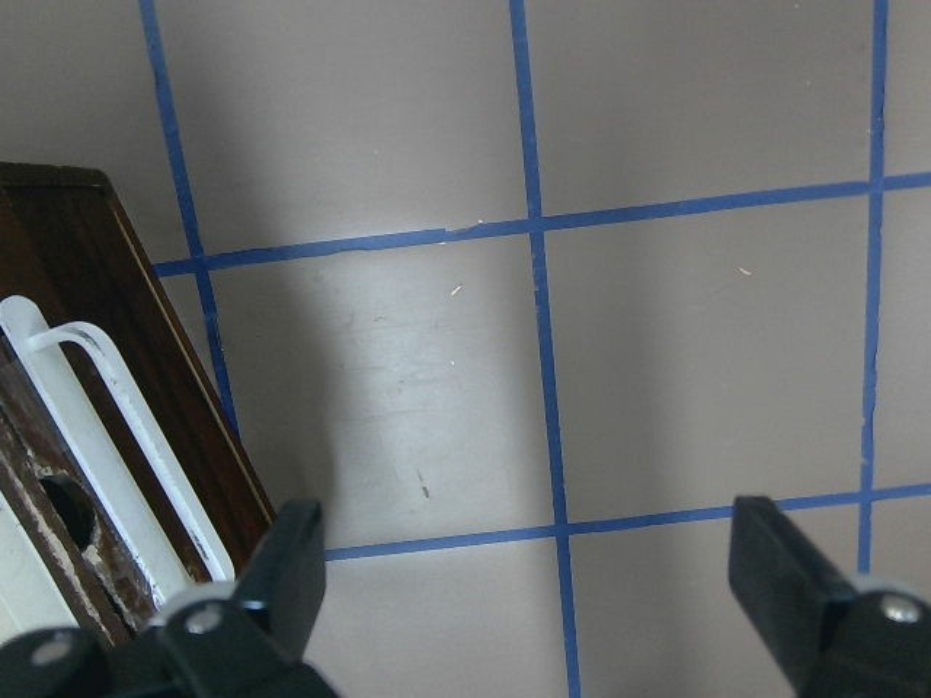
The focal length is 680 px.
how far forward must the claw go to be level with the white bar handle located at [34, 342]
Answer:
15.9 cm more.
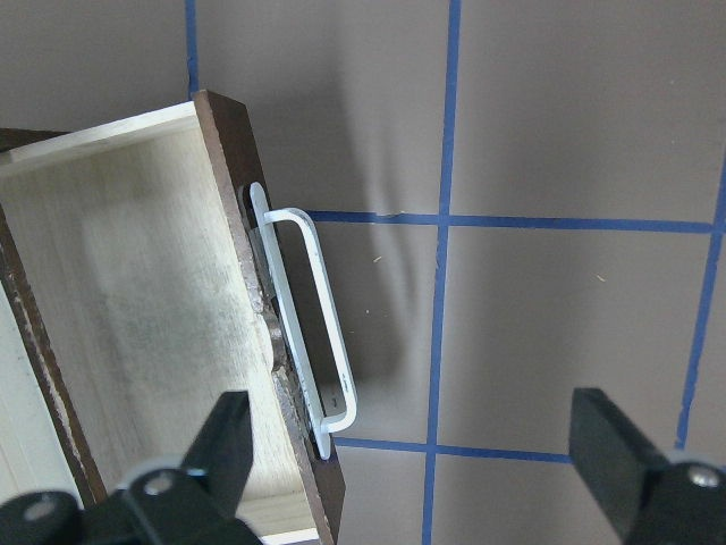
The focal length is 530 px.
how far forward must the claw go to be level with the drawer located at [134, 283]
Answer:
25.0 cm more.
